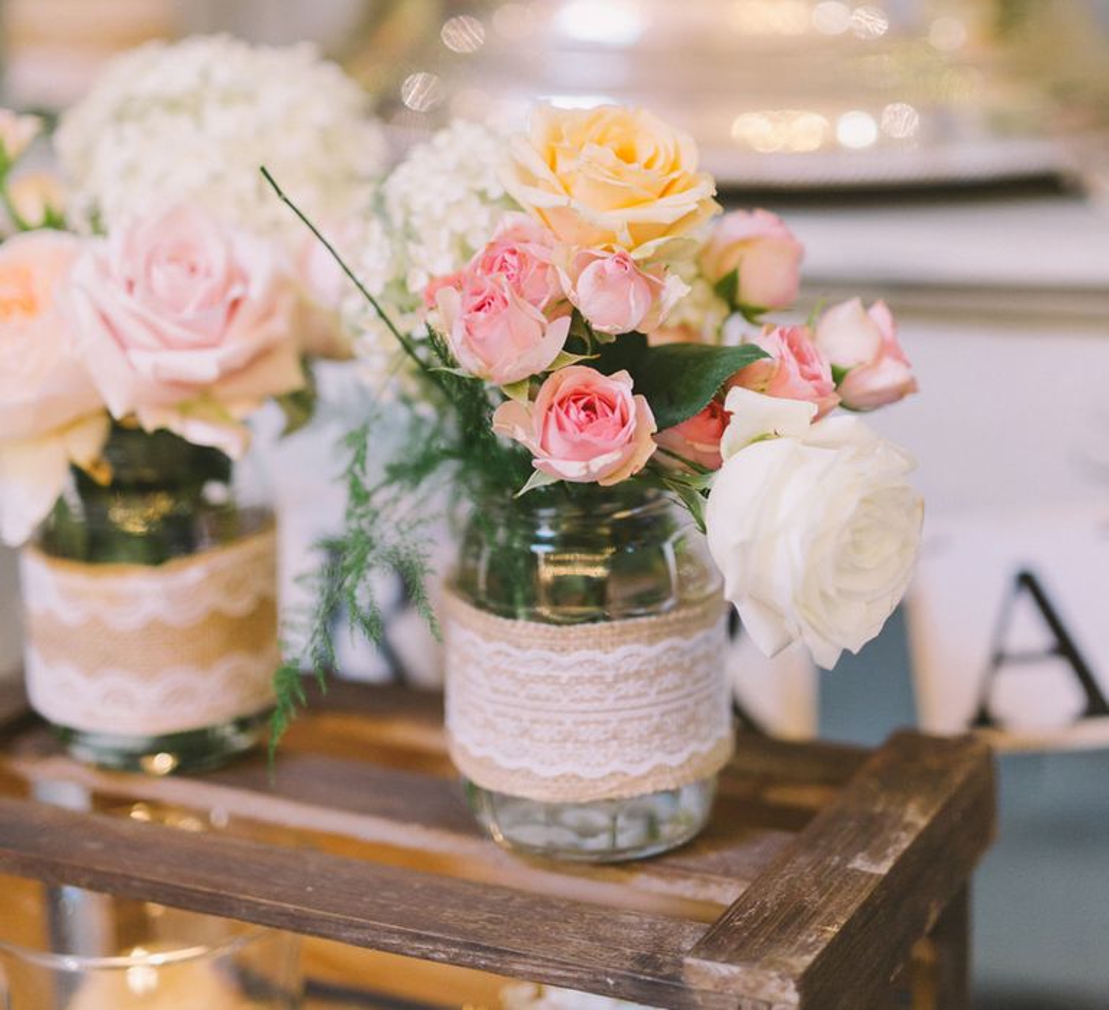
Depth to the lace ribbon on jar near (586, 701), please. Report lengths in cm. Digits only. 71.6
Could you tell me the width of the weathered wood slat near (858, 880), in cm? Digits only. 4.5
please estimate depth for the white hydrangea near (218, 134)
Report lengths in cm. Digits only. 82.9
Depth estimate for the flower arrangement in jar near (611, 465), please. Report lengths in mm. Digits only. 656
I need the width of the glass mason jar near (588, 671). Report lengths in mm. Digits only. 82
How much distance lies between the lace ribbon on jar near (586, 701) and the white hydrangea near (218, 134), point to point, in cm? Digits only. 25.0
